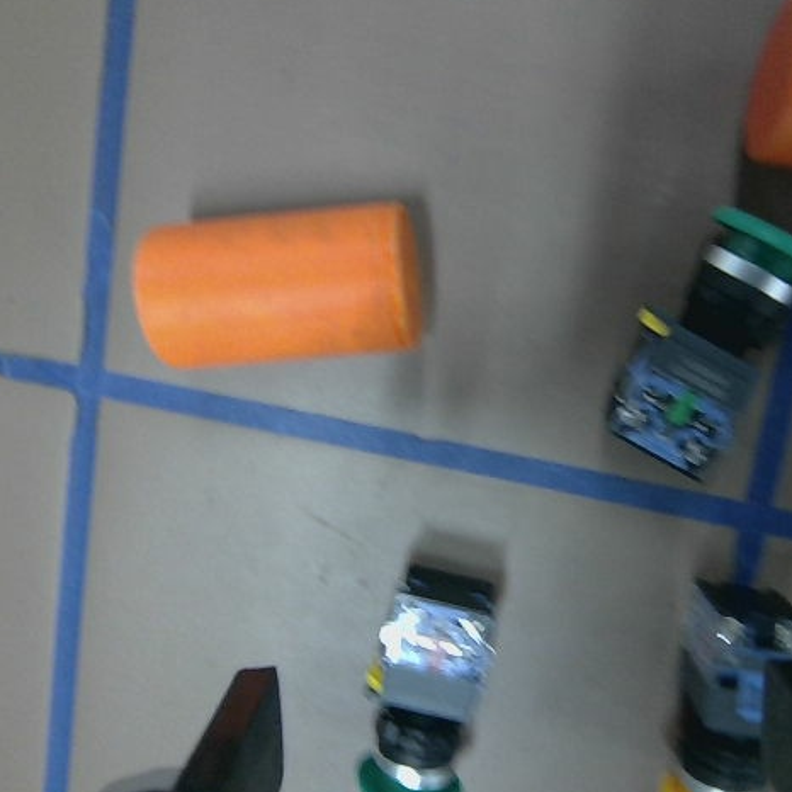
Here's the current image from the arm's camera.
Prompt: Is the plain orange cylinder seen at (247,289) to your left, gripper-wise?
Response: Yes

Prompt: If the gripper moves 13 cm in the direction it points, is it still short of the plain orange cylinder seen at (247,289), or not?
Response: No

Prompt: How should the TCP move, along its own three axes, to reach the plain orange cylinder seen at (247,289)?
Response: Left: 7.5 cm; up: 8.1 cm; forward: 8.6 cm

